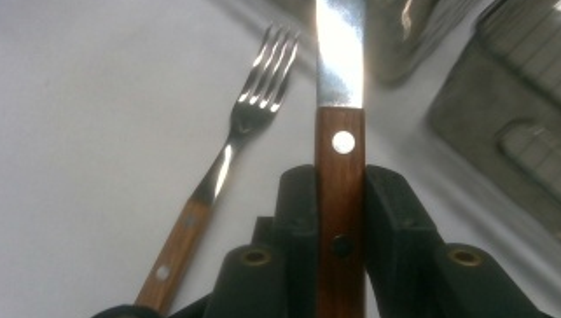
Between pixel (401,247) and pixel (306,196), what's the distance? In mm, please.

23 millimeters

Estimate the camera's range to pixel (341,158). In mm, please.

83 millimeters

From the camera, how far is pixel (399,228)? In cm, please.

6.7 centimeters

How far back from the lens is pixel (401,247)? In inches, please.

2.6 inches

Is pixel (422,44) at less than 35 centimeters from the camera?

yes

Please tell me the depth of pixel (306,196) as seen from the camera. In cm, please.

8.1 centimeters

